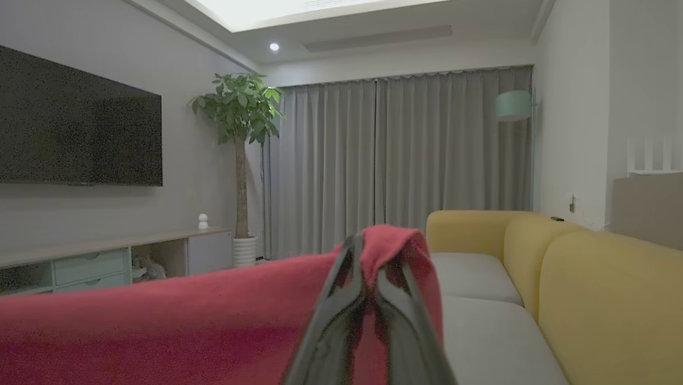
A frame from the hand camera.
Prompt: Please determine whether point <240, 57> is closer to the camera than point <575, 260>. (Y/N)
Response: N

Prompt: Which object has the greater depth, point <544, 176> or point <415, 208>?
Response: point <415, 208>

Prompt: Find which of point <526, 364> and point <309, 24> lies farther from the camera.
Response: point <309, 24>

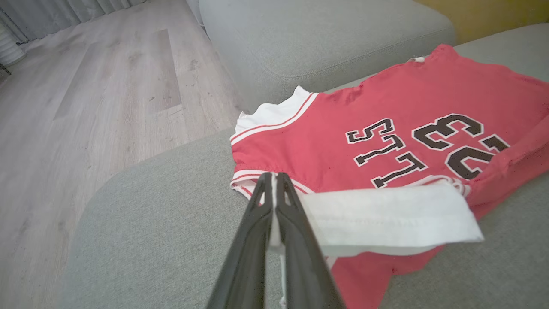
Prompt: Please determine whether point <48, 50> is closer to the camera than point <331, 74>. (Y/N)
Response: N

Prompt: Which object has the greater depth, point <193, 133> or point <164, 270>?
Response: point <193, 133>

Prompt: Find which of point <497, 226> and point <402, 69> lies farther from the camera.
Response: point <402, 69>

